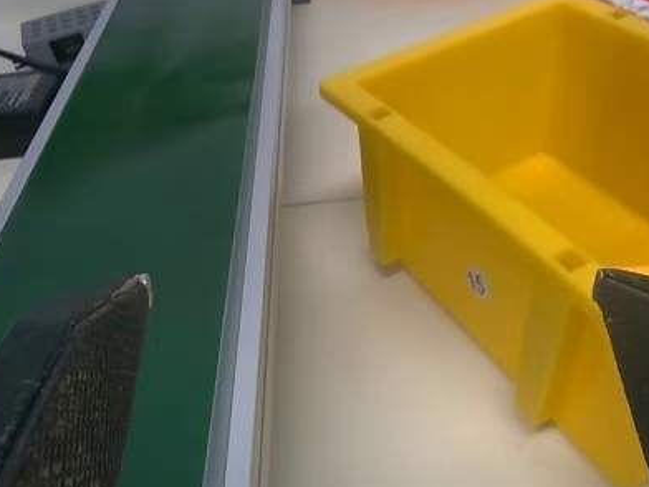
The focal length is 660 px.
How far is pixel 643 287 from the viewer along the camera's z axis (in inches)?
3.51

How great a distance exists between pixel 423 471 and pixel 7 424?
172mm

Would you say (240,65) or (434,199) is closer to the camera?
(434,199)

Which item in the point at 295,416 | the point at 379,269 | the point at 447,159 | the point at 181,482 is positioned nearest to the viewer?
the point at 181,482

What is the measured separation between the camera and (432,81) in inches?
10.14

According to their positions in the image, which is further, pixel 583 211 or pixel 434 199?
pixel 583 211

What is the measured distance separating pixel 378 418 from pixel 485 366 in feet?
0.14

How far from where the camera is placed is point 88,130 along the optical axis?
26.3 centimetres

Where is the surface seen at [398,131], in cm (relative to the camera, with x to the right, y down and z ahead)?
(2.4, -3.7, 21.5)

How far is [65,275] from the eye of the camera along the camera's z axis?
0.657 feet

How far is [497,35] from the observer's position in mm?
262

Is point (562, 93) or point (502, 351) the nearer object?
point (502, 351)

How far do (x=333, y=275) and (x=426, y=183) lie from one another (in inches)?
3.03

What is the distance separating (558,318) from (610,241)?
0.12m

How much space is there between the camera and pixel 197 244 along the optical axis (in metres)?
0.20

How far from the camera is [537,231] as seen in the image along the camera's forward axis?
173 mm

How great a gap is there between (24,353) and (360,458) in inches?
6.51

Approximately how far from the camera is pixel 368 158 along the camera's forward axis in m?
0.24

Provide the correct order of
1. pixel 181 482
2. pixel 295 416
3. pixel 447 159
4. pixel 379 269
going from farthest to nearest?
pixel 379 269 > pixel 295 416 > pixel 447 159 > pixel 181 482

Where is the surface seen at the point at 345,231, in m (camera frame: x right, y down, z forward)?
(0.009, -0.006, 0.297)

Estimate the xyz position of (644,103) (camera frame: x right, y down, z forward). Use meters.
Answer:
(0.124, -0.054, 0.250)

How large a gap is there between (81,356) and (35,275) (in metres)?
0.14

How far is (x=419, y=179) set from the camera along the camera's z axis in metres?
0.22
